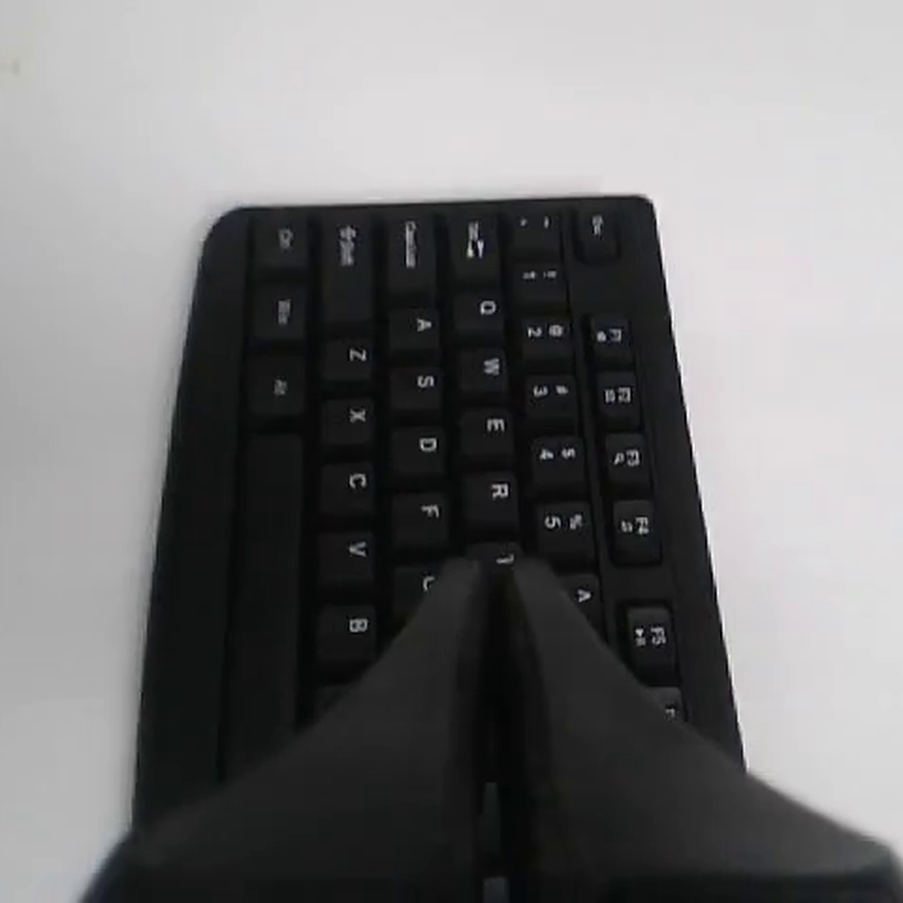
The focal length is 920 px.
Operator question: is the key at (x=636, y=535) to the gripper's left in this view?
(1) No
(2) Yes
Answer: 1
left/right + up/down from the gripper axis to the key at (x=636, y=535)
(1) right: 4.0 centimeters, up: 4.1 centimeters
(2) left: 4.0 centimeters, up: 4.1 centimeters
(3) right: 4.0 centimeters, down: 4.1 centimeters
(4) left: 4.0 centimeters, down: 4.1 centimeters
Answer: 3
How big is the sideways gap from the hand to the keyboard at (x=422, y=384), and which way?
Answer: Left: 1.7 centimeters.
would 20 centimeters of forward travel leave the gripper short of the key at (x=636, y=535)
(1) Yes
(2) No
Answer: 2
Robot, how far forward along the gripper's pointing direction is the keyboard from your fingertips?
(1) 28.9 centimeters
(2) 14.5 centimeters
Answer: 2
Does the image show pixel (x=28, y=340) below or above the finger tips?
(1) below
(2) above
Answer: 2
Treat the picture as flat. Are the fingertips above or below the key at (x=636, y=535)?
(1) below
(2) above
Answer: 1
